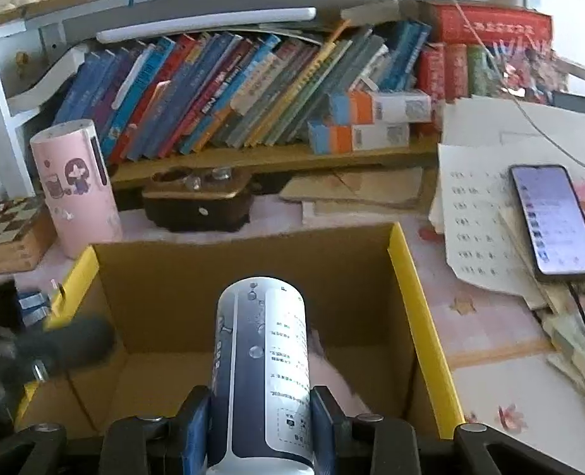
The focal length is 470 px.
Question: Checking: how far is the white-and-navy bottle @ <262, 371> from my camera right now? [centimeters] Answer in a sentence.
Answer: Seen from the camera, the white-and-navy bottle @ <262, 371> lies at a depth of 12 centimeters.

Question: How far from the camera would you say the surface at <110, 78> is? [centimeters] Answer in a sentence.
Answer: In camera coordinates, the surface at <110, 78> has a depth of 67 centimeters.

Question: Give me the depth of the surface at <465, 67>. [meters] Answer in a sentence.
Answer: From the lens, the surface at <465, 67> is about 0.69 meters away.

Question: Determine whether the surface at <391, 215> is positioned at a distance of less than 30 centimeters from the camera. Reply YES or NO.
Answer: NO

